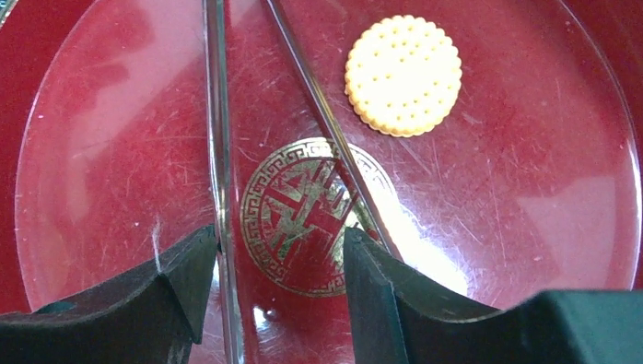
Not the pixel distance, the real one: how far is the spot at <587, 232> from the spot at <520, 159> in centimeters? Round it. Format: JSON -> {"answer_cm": 4}
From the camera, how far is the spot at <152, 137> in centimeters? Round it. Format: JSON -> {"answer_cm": 18}
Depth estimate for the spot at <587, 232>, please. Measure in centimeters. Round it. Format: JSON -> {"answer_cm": 18}
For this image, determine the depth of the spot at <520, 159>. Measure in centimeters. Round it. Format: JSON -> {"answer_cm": 18}
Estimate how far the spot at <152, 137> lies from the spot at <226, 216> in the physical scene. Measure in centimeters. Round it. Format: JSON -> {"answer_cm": 5}
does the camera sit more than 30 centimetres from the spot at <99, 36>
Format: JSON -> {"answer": false}
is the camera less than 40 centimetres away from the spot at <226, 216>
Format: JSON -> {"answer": true}
